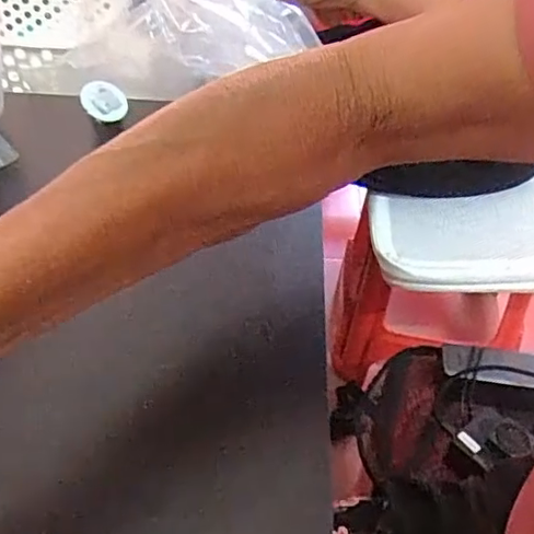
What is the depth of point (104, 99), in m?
0.452
